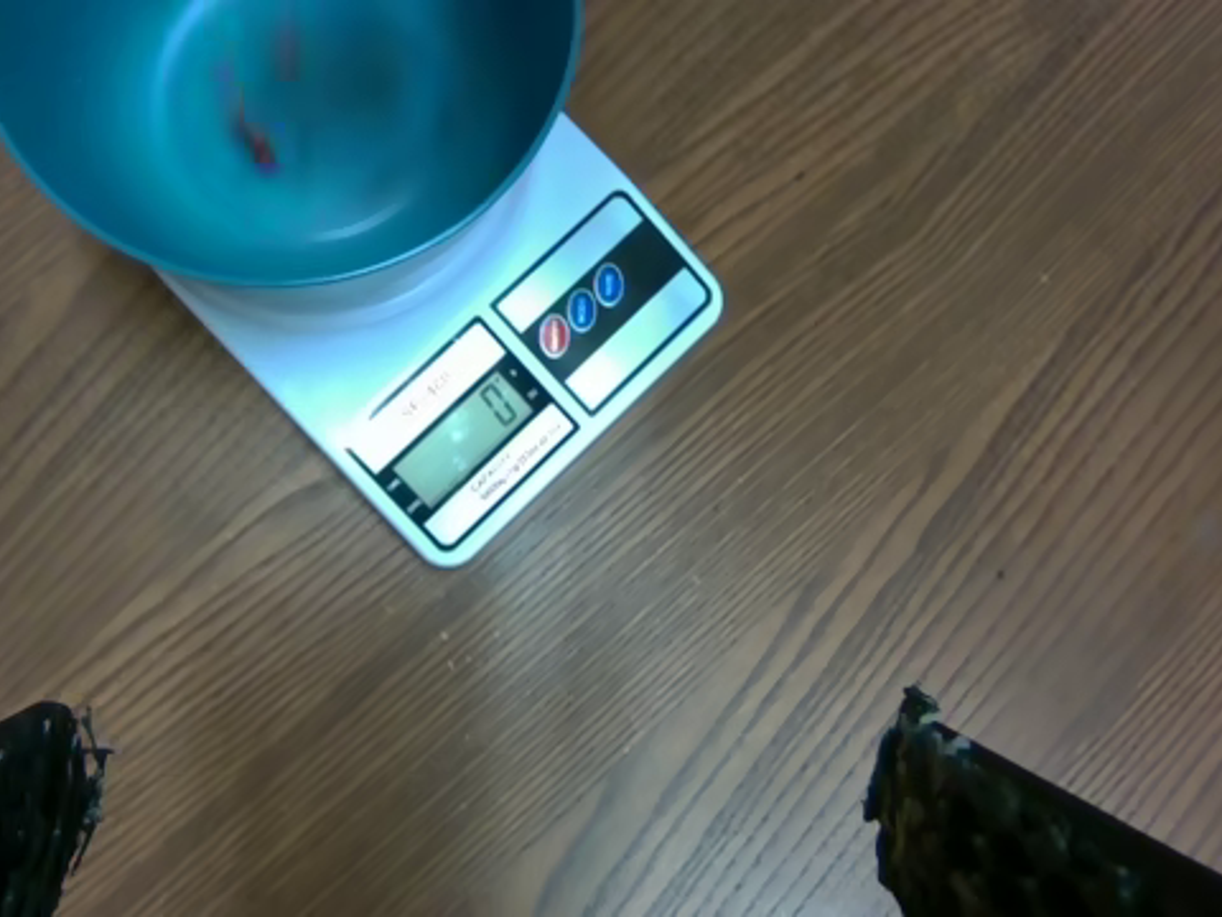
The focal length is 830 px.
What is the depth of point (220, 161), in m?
0.282
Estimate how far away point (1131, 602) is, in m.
0.329
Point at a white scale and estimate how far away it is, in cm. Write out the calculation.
Location: (456, 365)
Edges: (305, 428), (599, 154)
Apparent size = sqrt((599 - 305)^2 + (428 - 154)^2) = 402 px
Actual size ≈ 15.0 cm
Distance from the camera = focal length * actual size / apparent size = 830 * 15.0 / 402 = 31.0 cm
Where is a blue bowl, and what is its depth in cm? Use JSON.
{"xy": [400, 92], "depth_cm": 28.8}
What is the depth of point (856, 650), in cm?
31.9
